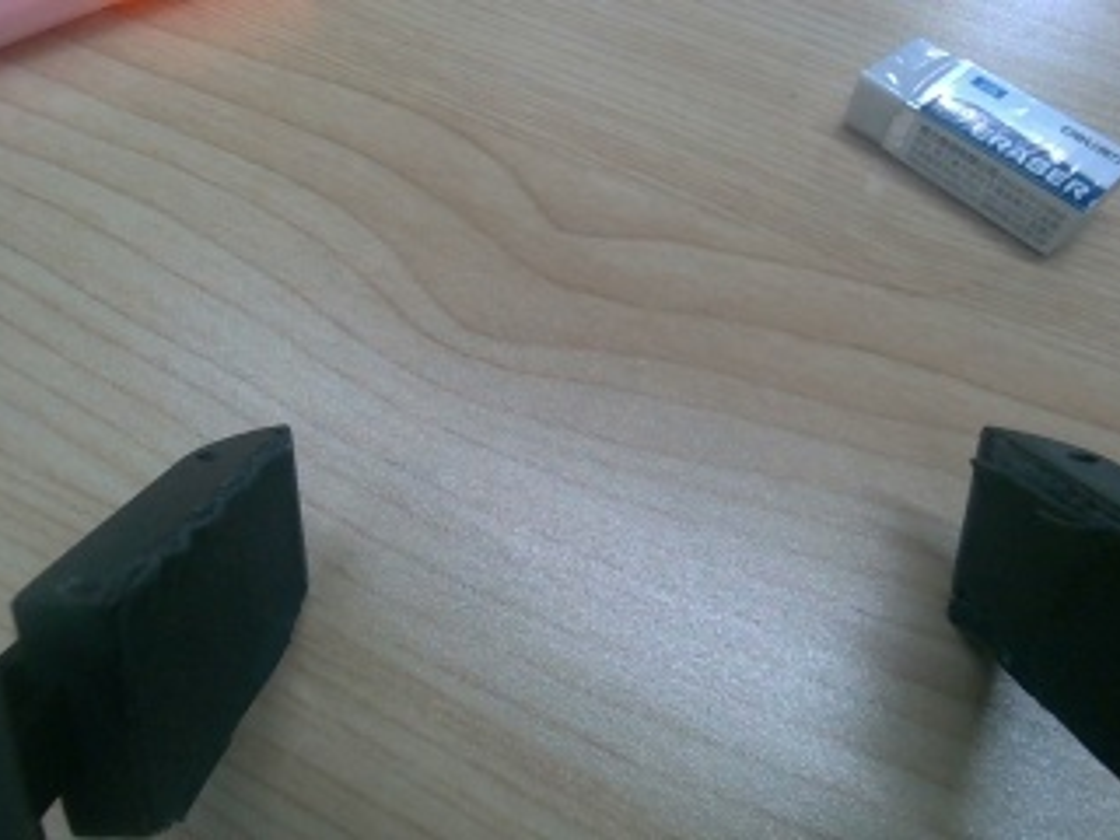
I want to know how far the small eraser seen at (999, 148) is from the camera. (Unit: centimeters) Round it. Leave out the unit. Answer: 12
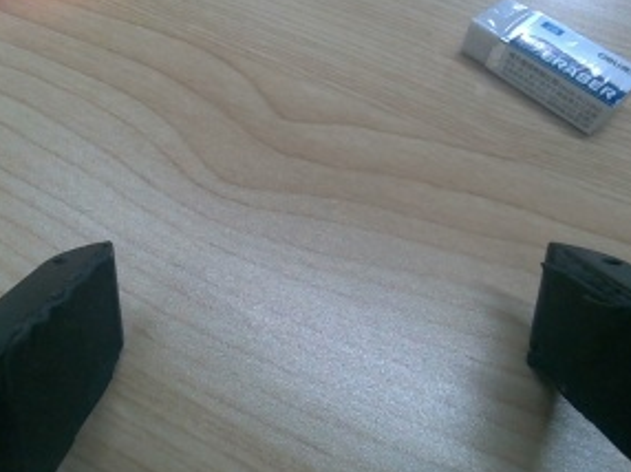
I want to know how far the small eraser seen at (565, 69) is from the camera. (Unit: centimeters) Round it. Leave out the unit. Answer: 12
